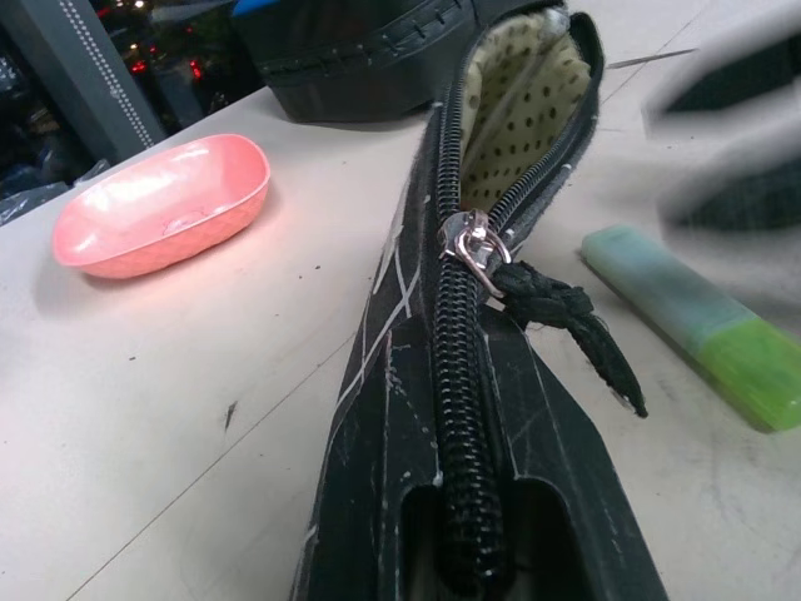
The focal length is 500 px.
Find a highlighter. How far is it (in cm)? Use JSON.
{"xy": [706, 328], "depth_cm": 16.7}
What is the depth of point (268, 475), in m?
0.186
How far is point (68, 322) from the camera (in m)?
0.303
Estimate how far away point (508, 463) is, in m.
0.058
